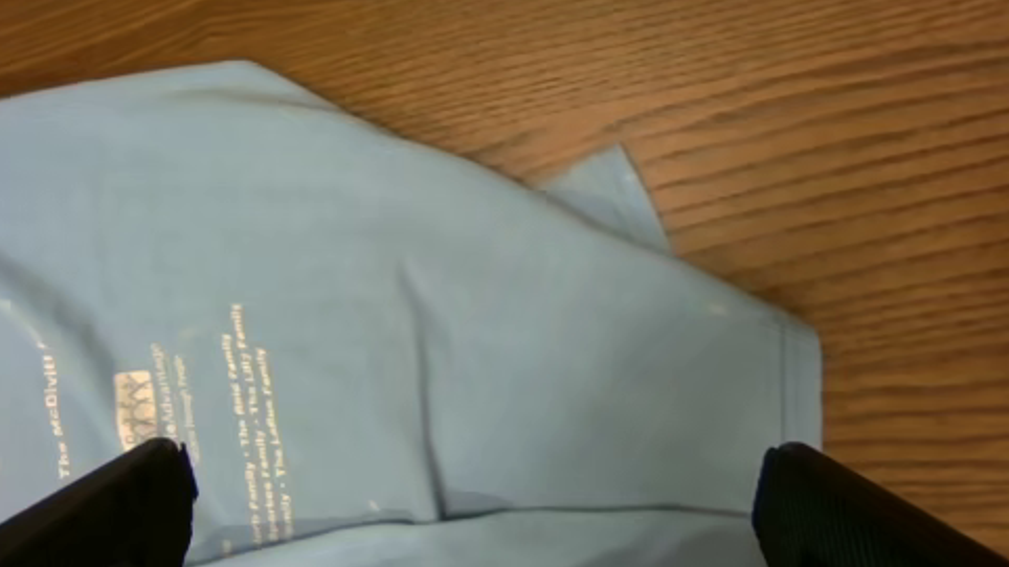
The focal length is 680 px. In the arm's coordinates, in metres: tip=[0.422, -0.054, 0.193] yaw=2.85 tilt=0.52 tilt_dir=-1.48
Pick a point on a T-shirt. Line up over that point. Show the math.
T-shirt: at (476, 400)
Spot straight below the gripper: (576, 335)
Error right in the picture ≈ -0.043 m
Error up in the picture ≈ -0.030 m
Picture right, in the arm's axes = (cos(yaw), sin(yaw)) = (cos(2.85), sin(2.85)) = (-0.958, 0.287)
Picture up, in the arm's axes = (-sin(yaw), cos(yaw)) = (-0.287, -0.958)
Move = error right * picture right + error up * picture up = -0.043 * (-0.958, 0.287) + (-0.030) * (-0.287, -0.958) = (0.050, 0.016) m
Target = tip + move = (0.422, -0.054) + (0.050, 0.016) = (0.472, -0.038) m
Distance to move = sqrt(0.050^2 + 0.016^2) = 0.052 m
Lined up before moving (within 0.02 m)? 0.052 >= 0.02, so no
